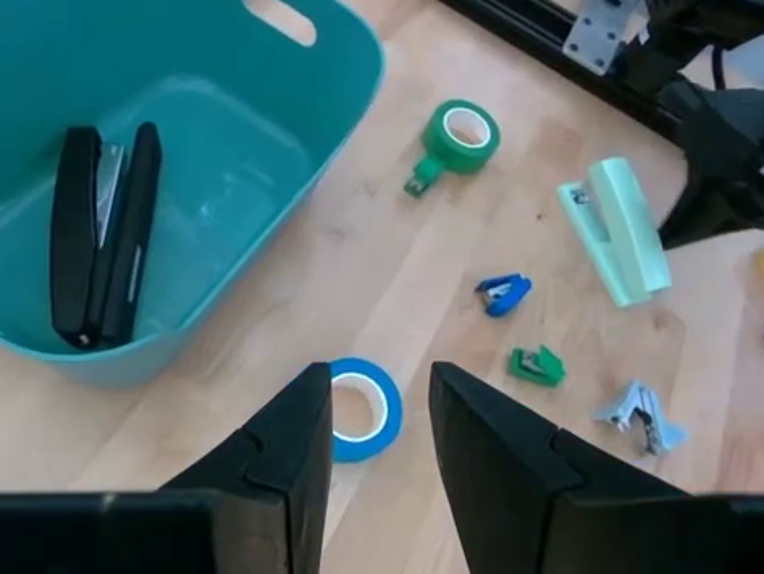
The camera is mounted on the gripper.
<question>Looking from the camera, where would a wedge on the black stapler at (107, 235) stop it from drifting sideways into the blue tape roll at (365, 416), left or right?</question>
<answer>right</answer>
<question>Shifting my gaze from the blue tape roll at (365, 416) to the black stapler at (107, 235) in this shot, do my eyes move left or right?</question>
<answer>left</answer>
